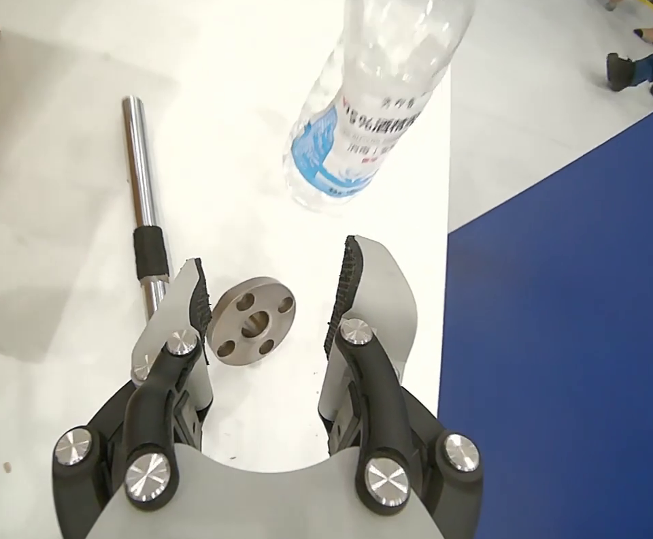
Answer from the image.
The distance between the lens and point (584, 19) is 1.96 m.
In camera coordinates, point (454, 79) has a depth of 1.36 m.
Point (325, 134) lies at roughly 0.19 m from the camera.
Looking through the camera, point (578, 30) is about 1.89 m away.
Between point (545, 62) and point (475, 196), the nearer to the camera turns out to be point (475, 196).
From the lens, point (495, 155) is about 1.30 m away.
